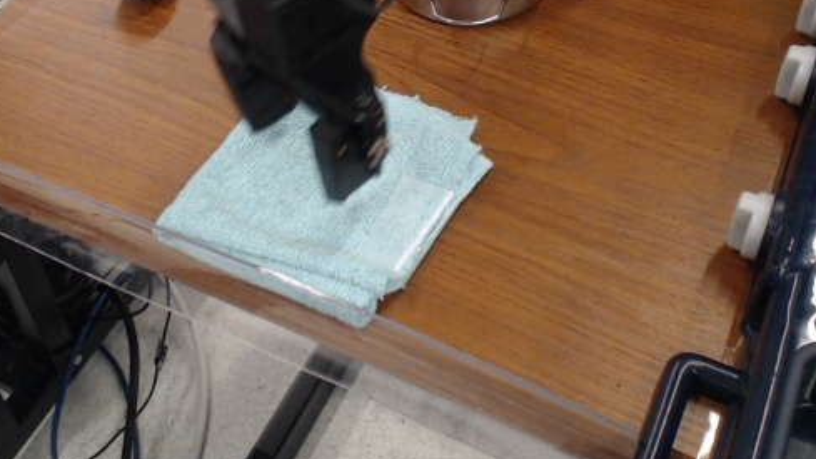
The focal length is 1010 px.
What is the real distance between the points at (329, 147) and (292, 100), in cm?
8.0
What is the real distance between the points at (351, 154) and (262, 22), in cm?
6.1
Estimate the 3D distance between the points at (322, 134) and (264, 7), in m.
0.053
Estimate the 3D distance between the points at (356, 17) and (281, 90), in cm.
7.2
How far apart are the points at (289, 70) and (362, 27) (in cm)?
3.3
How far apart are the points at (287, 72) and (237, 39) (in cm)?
4.7
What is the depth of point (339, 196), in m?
0.405
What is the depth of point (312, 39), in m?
0.373
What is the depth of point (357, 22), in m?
0.386
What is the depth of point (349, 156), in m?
0.384
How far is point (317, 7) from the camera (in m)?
0.366
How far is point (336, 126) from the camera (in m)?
0.373
